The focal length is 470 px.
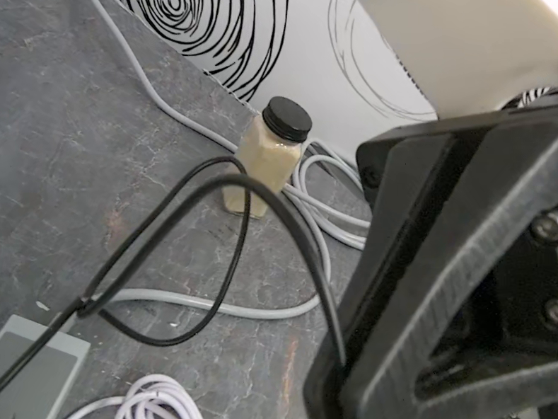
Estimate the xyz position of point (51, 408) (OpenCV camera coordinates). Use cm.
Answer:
(-11.2, 9.4, 25.9)

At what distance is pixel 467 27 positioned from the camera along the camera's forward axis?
12.5 cm

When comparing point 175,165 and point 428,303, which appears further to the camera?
point 175,165

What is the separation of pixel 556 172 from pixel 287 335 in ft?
1.06

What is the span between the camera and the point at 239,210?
458 millimetres

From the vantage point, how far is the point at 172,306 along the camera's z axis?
36.7 cm

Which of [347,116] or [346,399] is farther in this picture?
[347,116]

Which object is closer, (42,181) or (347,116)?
(42,181)

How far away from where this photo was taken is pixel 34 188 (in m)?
0.38

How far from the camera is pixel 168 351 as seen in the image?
344 mm

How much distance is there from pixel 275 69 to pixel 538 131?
1.797 feet

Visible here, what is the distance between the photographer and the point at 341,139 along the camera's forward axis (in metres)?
0.62

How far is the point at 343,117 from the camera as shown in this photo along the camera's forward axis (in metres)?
0.61

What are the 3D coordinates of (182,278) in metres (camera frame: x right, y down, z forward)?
(-0.073, 0.051, 0.388)

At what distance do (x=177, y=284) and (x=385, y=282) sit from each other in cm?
30.1

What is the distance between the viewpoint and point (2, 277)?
0.33 m

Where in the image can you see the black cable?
[144,252]
